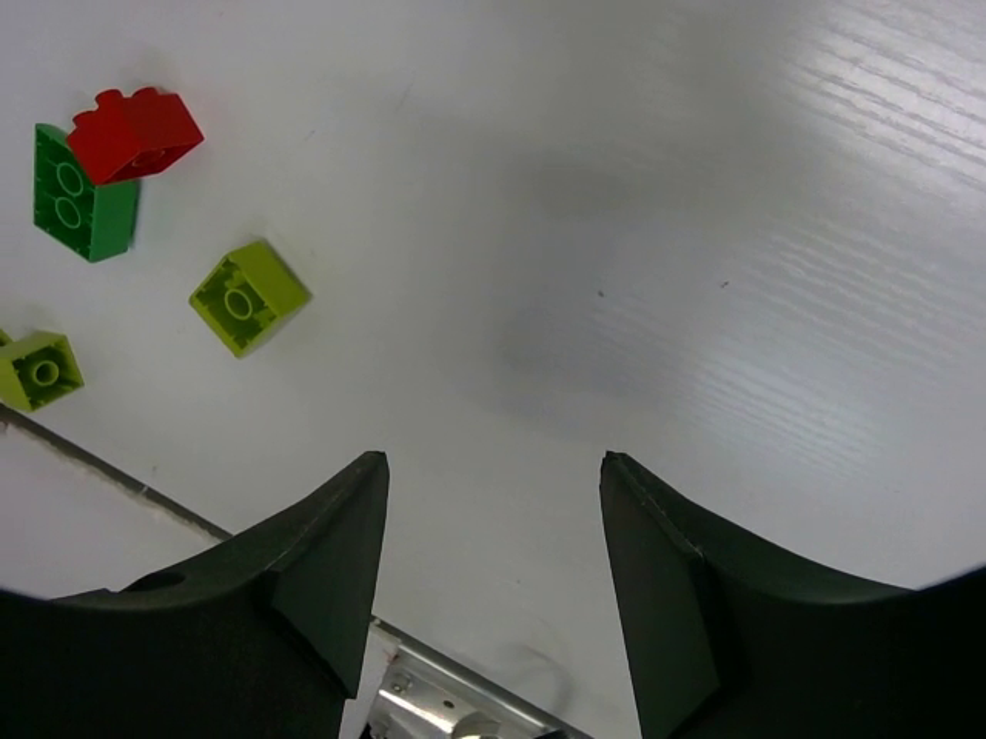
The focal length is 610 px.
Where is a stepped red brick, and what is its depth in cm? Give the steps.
Location: (128, 139)
Opposite edges: (81, 162), (181, 101)
Size in the image = √((181 - 81)² + (162 - 101)²) = 117 px
Real size ≈ 4.3 cm
Depth = focal length × real size / size in the image = 610 × 4.3 / 117 = 22.4 cm
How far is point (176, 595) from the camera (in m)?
0.066
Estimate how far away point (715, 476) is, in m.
0.232
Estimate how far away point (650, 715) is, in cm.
10.3
